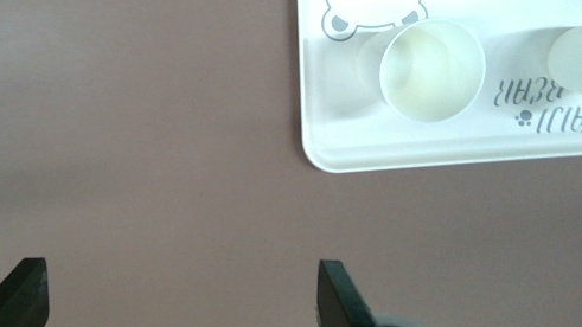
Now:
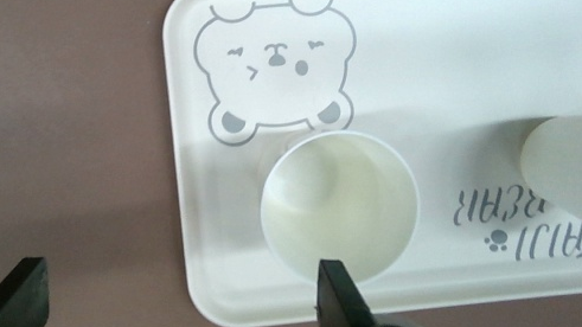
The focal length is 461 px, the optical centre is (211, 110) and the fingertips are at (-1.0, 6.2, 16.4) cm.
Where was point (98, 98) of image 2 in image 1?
[242, 3]
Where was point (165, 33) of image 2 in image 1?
out of view
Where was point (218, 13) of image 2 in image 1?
out of view
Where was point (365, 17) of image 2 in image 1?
out of view
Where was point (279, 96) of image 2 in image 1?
[374, 5]
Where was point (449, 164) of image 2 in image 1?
[494, 59]
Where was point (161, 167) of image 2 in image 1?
[285, 56]
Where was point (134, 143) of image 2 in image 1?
[267, 37]
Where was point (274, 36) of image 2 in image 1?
out of view
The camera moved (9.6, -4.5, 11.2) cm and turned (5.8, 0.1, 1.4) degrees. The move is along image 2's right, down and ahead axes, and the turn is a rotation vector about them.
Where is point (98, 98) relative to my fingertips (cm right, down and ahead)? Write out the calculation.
Same point in image 1: (242, 3)
Lens distortion: small
Without the rotation = (242, 3) rotated by (-5.8, -0.1, -1.4) degrees = (239, 51)
Parallax in x = 239 − 98 = 141 px
Pixels from centre = 239 − 211 = 28 px
Depth = (focal length × move right − pixels from centre × move ahead) ÷ parallax = (461 × 9.6 − 28 × 11.2) ÷ 141 = (4425.6 − 313.6) ÷ 141 = 4112 ÷ 141 = 29.2 cm
Right of the camera = (x − centre x) × depth ÷ focal length = (98 − 211) × 29.2 ÷ 461 = -7.2 cm
Down from the camera = (y − centre y) × depth ÷ focal length = (98 − 110) × 29.2 ÷ 461 = -0.8 cm
From the fingertips = (right, down, depth) − fingertips = (-7.2, -0.8, 29.2) − (-1.0, 6.2, 16.4) = (-6.2, -7.0, 12.8) cm
Would closing now pinch that exact spot? no
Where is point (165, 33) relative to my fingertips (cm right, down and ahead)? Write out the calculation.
Same point in image 1: out of view, so can't triangulate
Depth ≈ 27.9 cm
Right of the camera = (x − centre x) × depth ÷ focal length = (165 − 211) × 27.9 ÷ 461 = -2.8 cm
Down from the camera = (y − centre y) × depth ÷ focal length = (33 − 110) × 27.9 ÷ 461 = -4.7 cm
From the fingertips = (right, down, depth) − fingertips = (-2.8, -4.7, 27.9) − (-1.0, 6.2, 16.4) = (-1.8, -10.9, 11.5) cm
Would closing now pinch that exact spot? no
